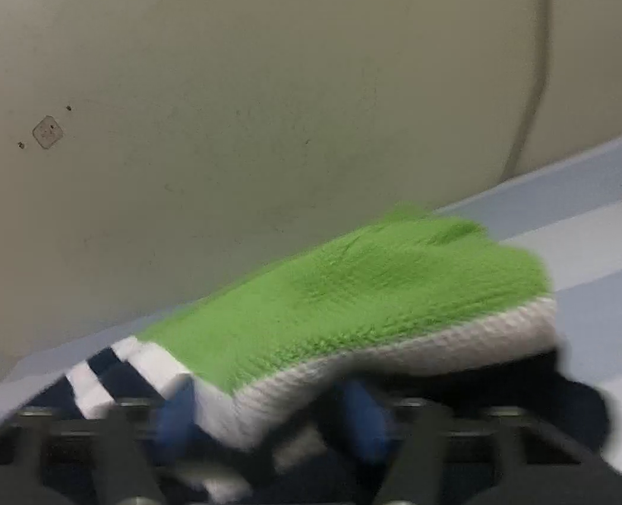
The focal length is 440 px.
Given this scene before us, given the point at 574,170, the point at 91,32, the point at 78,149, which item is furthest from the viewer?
the point at 78,149

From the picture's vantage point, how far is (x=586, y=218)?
239mm

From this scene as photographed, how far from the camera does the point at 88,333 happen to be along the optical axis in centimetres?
60.7

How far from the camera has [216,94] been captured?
14.64 inches

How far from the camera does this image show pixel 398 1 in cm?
30.4

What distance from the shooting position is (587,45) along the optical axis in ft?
0.95

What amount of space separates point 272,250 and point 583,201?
31.0 cm

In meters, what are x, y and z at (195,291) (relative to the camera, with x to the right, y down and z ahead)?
(-0.138, 0.046, 0.518)

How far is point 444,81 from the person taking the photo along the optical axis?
33.8cm

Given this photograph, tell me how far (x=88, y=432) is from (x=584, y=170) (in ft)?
1.07

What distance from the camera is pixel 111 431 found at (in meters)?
0.08

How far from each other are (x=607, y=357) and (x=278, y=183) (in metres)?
0.32

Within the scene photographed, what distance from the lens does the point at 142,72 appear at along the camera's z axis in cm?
36.4

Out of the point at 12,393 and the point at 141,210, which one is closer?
the point at 141,210

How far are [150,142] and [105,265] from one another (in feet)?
0.64

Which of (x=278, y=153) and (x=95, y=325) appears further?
(x=95, y=325)

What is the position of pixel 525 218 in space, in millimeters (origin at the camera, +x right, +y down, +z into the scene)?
(144, -25, 274)
